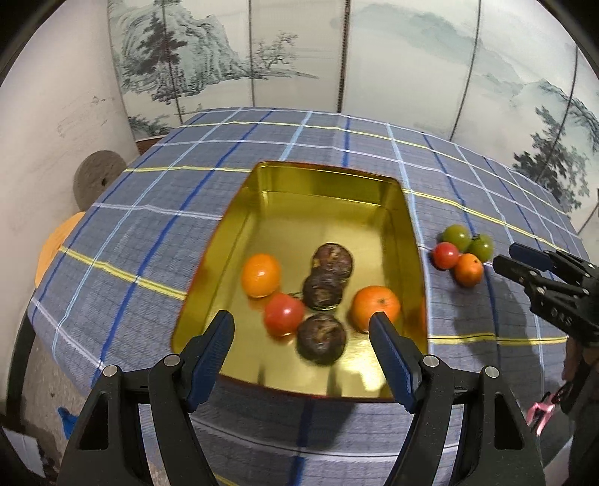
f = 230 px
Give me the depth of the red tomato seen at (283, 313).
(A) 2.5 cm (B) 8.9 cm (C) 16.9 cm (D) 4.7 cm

(C)

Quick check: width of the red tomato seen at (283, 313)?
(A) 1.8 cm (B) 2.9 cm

(B)

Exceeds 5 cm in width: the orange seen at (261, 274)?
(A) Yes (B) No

(B)

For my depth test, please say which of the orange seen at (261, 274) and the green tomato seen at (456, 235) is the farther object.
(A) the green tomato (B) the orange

(A)

